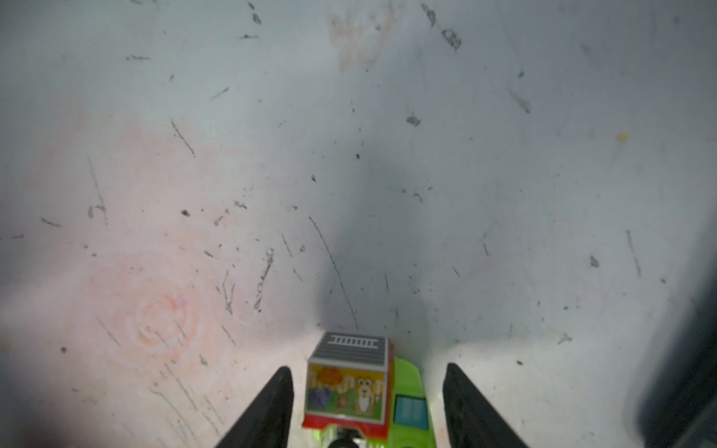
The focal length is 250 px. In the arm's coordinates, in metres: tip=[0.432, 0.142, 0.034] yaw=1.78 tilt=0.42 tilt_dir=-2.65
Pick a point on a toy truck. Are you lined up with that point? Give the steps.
Toy truck: pixel (349, 383)
Spot straight below the gripper: (362, 379)
Error right in the image ≈ -0.003 m
Error up in the image ≈ 0.003 m
Image right, in the arm's axes = (cos(yaw), sin(yaw)) = (cos(1.78), sin(1.78)) = (-0.208, 0.978)
Image up, in the arm's axes = (-sin(yaw), cos(yaw)) = (-0.978, -0.208)
Move = error right × image right + error up × image up = -0.003 × (-0.208, 0.978) + 0.003 × (-0.978, -0.208) = (-0.002, -0.004) m
Goal = tip + move = (0.432, 0.142) + (-0.002, -0.004) = (0.430, 0.138) m
Distance to move = √((-0.002)² + (-0.004)²) = 0.004 m
Lined up (within 0.02 m)? 0.004 < 0.02, so yes
